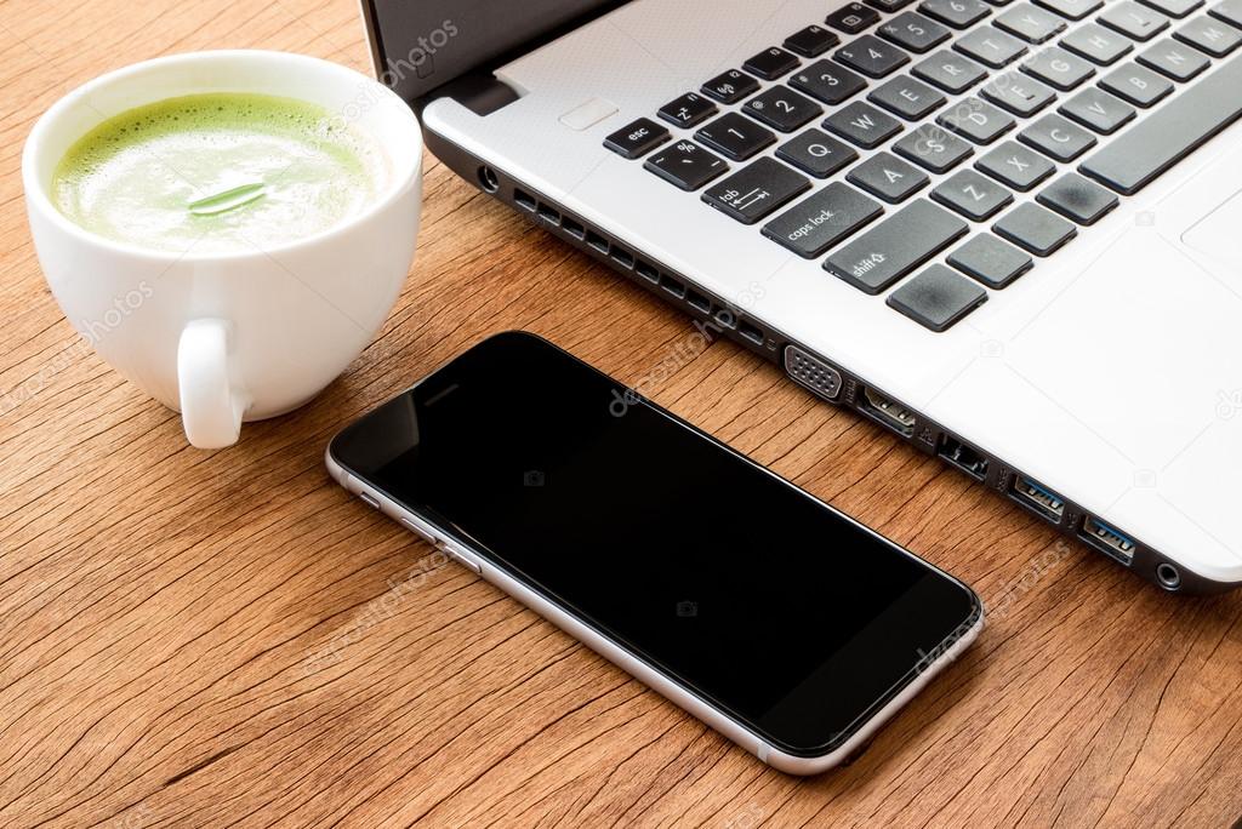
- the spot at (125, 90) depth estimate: 488 millimeters
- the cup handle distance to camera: 448 millimeters
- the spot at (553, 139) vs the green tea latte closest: The green tea latte
